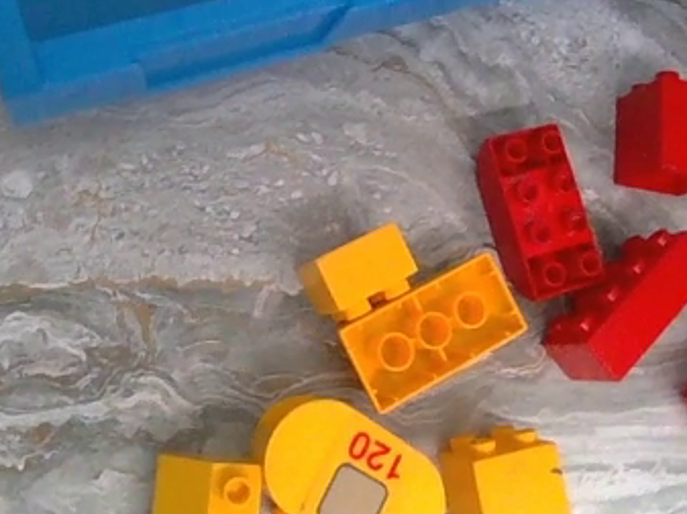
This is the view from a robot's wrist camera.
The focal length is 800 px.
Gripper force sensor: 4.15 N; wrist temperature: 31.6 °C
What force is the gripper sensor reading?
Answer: The gripper force sensor reads 4.15 N.
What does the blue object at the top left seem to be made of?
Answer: It seems to be made of plastic.
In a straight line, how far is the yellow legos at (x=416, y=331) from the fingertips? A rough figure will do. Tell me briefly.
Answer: 19 cm, roughly.
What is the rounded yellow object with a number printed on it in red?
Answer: A yellow toy block
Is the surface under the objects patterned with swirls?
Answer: Yes, the surface has a swirling, marble-like pattern.
